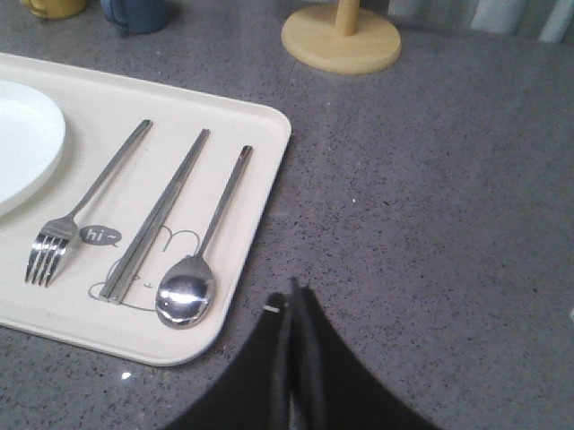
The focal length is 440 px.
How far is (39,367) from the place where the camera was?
26.6 centimetres

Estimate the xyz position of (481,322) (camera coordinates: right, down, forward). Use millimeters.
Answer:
(135, 81, 307)

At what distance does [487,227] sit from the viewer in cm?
36.5

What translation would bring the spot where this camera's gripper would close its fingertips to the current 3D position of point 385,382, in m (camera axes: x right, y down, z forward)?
(0.059, 0.078, 0.157)

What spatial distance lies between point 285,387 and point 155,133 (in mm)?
371

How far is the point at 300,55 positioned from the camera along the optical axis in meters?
0.51

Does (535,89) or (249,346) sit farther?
(535,89)

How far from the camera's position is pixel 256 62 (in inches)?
20.09

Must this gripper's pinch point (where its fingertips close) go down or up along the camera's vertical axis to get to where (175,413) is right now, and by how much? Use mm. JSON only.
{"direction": "down", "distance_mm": 87}

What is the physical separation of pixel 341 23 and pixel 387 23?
7.3 cm

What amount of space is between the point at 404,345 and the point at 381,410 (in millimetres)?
244

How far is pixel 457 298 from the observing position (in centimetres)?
31.8

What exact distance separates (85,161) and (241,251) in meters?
0.16

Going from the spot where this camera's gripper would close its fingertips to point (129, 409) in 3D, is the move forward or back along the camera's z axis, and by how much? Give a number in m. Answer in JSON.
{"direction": "forward", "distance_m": 0.137}

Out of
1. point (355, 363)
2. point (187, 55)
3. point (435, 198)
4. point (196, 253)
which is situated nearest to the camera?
point (355, 363)

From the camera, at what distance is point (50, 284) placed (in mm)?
301

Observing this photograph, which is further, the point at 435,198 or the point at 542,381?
the point at 435,198

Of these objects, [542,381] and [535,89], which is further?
[535,89]

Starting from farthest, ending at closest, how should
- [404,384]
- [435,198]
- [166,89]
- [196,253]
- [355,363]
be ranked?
1. [166,89]
2. [435,198]
3. [196,253]
4. [404,384]
5. [355,363]

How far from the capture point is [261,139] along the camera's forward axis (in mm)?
417

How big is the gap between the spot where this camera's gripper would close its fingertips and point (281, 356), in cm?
3.5

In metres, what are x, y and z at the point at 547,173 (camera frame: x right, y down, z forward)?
(0.246, -0.029, 0.417)

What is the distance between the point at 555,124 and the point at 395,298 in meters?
0.30

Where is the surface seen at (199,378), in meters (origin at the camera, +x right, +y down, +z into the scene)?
(-0.051, 0.105, 0.268)

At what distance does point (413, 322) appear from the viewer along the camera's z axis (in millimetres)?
302

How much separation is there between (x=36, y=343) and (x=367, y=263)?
0.23 metres

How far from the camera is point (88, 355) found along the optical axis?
0.27m
